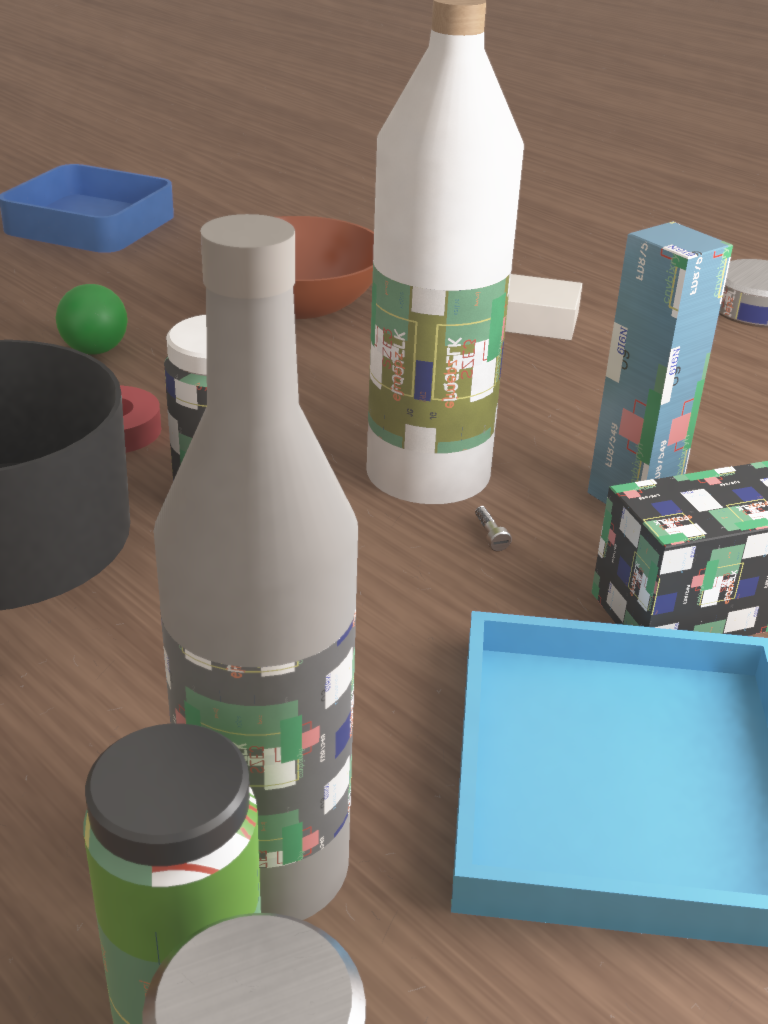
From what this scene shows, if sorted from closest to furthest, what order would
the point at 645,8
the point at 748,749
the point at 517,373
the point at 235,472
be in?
the point at 235,472 < the point at 748,749 < the point at 517,373 < the point at 645,8

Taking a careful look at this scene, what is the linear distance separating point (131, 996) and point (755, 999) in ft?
0.842

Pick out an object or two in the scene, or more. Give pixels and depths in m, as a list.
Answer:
- box [658, 354]: 0.722 m
- bottle [264, 573]: 0.407 m

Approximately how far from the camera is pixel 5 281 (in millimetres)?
1085

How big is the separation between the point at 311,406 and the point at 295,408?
502 millimetres

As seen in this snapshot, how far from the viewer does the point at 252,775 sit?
0.458 meters

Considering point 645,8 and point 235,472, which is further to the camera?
point 645,8

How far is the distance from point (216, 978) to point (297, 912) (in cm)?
16.2

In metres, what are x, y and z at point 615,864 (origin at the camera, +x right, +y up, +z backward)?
(0.107, -0.163, -0.543)

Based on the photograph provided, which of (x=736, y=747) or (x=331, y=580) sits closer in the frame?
(x=331, y=580)

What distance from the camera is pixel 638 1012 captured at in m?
0.483

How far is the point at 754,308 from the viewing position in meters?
1.047

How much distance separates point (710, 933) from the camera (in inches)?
20.11

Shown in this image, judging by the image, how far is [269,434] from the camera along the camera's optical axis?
1.310ft

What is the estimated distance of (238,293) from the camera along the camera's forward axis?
37.1 cm

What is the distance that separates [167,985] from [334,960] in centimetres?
5.0

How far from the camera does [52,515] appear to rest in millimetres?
668

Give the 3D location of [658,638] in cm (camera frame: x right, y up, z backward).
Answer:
(15.2, -7.0, -64.9)
